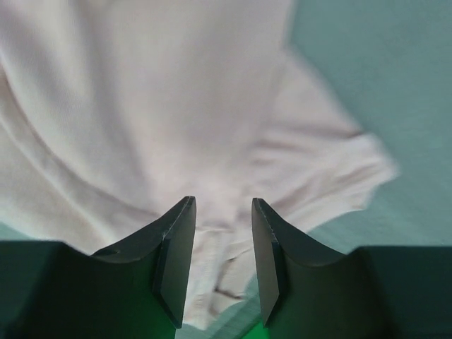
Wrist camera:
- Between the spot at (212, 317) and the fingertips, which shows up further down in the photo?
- The spot at (212, 317) is further down in the photo.
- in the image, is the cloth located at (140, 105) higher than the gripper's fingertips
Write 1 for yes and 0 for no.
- 1.
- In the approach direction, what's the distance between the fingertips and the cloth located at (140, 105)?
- Roughly 5.9cm ahead of the tips.
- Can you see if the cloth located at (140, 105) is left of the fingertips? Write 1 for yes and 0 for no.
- 1
